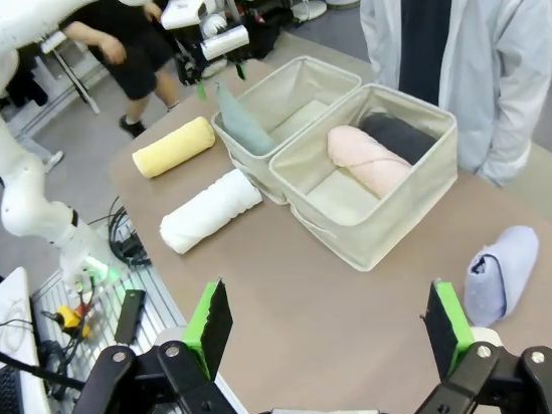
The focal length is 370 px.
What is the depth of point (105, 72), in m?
3.79
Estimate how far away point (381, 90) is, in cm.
69.2
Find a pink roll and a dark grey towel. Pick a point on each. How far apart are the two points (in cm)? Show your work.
Pink roll: at (380, 169), depth ~ 64.0 cm
Dark grey towel: at (402, 139), depth ~ 67.6 cm
Gap in the image plane ~ 7.8 cm
Depth gap = 67.6 - 64.0 = 3.6 cm
Straight-line distance = sqrt(gap in the image plane**2 + depth gap**2) = sqrt(7.8**2 + 3.6**2) = 8.6 cm
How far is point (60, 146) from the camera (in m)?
3.04
